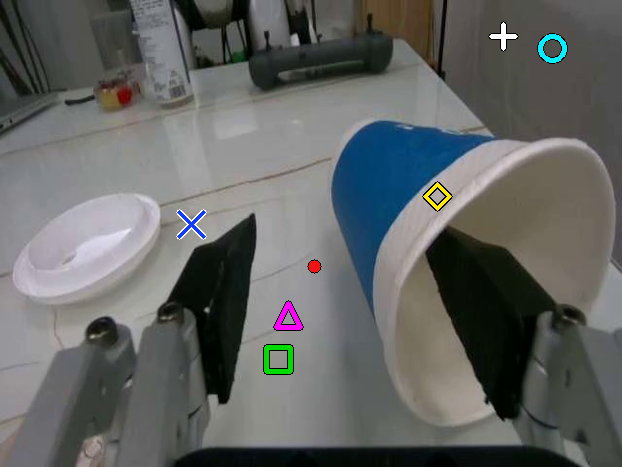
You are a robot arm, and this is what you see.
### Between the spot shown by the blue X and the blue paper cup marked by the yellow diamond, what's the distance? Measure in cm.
20.6 cm.

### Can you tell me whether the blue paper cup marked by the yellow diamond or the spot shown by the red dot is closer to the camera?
The blue paper cup marked by the yellow diamond.

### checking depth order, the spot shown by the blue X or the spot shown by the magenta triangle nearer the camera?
The spot shown by the magenta triangle.

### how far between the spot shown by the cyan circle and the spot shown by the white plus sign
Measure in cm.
28.1 cm.

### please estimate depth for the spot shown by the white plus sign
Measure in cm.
115.2 cm.

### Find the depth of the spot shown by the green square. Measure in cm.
16.4 cm.

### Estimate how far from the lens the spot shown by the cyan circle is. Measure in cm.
91.0 cm.

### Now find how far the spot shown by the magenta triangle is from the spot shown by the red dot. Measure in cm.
3.6 cm.

